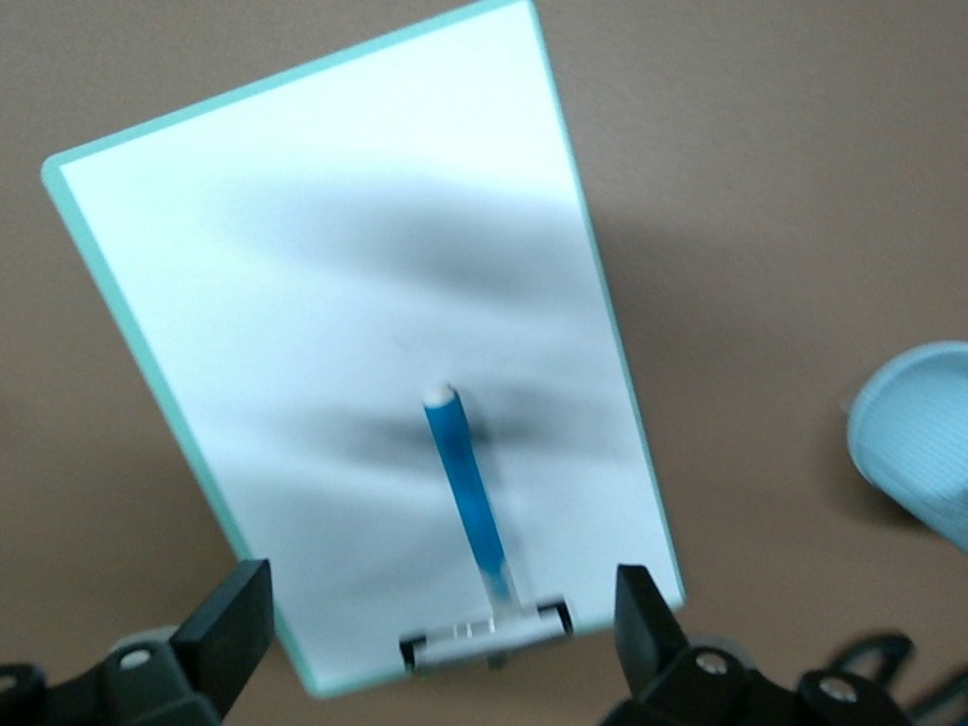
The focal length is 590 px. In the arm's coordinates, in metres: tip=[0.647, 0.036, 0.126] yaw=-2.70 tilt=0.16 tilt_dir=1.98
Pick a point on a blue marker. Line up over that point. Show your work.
Blue marker: at (445, 412)
Spot straight below the gripper: (463, 422)
Offset right in the image ≈ -0.009 m
Offset up in the image ≈ 0.005 m
Image right, in the arm's axes = (cos(yaw), sin(yaw)) = (cos(-2.70), sin(-2.70)) = (-0.904, -0.427)
Image up, in the arm's axes = (-sin(yaw), cos(yaw)) = (0.427, -0.904)
Move = offset right · image right + offset up · image up = -0.009 · (-0.904, -0.427) + 0.005 · (0.427, -0.904) = (0.010, -0.001) m
New position = tip + move = (0.647, 0.036) + (0.010, -0.001) = (0.657, 0.035) m
Distance to move = √(0.010² + (-0.001)²) = 0.010 m
Lined up before the move (within 0.02 m)? 0.010 < 0.02, so yes
